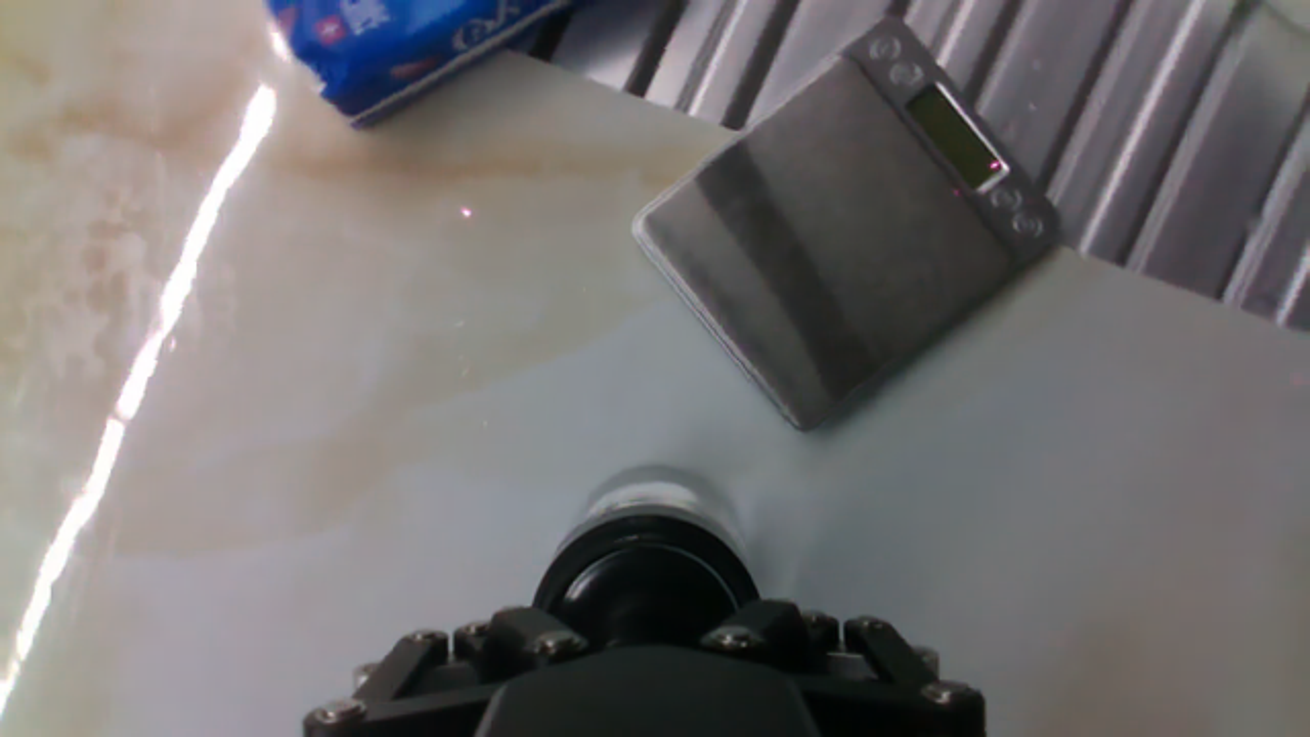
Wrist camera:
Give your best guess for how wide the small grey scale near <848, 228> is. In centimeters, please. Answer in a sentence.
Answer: The width of the small grey scale near <848, 228> is 12.5 centimeters.
